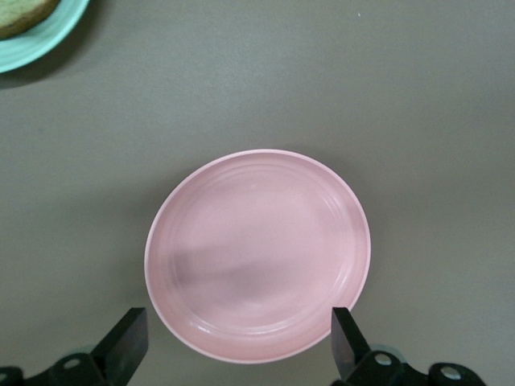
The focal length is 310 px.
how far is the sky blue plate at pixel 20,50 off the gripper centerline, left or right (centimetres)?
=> For the fingers to line up with the sky blue plate at pixel 20,50, the hand should shift 15.8 centimetres to the left.
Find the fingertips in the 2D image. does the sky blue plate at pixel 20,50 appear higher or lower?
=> In the 2D image, the sky blue plate at pixel 20,50 appears higher than the fingertips.
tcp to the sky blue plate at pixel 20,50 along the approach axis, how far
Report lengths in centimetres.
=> Looking down the gripper's axis, the fingertips are behind the sky blue plate at pixel 20,50 by 6.8 centimetres.
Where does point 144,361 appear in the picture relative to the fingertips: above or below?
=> Point 144,361 appears below the fingertips in the picture.
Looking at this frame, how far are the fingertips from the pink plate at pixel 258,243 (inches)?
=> The pink plate at pixel 258,243 lies roughly 5.0 inches from the fingertips.
